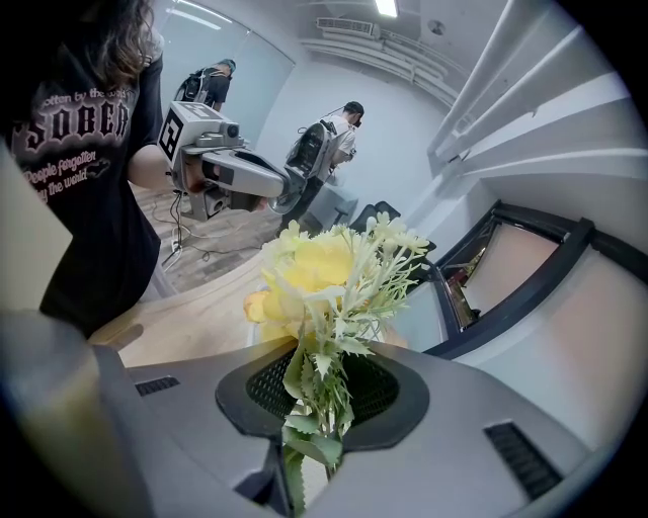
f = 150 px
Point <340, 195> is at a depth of 2.13 metres.
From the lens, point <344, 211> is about 1.56 metres away.
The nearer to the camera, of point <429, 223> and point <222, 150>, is point <222, 150>.
